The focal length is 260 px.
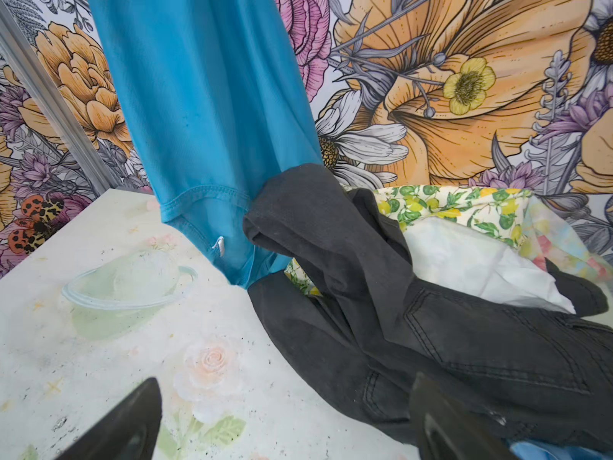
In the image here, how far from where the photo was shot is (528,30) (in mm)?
336

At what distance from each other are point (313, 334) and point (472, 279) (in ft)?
0.714

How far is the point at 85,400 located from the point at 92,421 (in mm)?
37

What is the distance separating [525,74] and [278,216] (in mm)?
369

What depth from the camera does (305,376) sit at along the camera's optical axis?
0.327 m

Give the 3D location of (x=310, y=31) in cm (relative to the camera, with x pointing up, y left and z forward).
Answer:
(26.9, -0.2, 38.9)

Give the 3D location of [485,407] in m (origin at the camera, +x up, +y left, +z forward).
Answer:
(-0.144, -0.154, 0.229)

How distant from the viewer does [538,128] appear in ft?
1.292

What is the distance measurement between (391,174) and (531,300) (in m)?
0.265

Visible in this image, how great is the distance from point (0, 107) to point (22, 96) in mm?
49

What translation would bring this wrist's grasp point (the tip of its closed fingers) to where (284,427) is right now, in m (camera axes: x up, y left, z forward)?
(-0.181, 0.020, 0.223)

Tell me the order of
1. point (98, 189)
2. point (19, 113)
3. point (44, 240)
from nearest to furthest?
point (19, 113) < point (44, 240) < point (98, 189)

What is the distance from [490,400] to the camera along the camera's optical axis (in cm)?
23.2

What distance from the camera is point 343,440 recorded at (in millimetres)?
306

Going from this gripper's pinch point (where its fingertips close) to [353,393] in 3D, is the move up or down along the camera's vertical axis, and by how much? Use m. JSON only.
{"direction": "down", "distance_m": 0.124}

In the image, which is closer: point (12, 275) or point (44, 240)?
point (12, 275)

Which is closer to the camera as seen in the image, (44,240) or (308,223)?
(308,223)

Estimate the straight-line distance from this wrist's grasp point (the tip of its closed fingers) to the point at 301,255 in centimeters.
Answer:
15.8

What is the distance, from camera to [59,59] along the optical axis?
525 mm

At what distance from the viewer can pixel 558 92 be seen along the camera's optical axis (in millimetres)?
364

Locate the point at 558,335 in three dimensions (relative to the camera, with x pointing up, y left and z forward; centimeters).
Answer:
(-10.1, -25.2, 27.8)

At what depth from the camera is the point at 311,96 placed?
0.445 metres

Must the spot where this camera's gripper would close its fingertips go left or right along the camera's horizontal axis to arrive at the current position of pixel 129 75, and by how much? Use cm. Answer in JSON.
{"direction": "left", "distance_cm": 13.7}

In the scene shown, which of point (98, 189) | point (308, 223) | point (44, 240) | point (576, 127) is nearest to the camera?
point (308, 223)

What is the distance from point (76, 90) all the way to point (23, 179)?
229mm

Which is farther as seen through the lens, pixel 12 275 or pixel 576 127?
pixel 12 275

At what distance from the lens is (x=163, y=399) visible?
0.336m
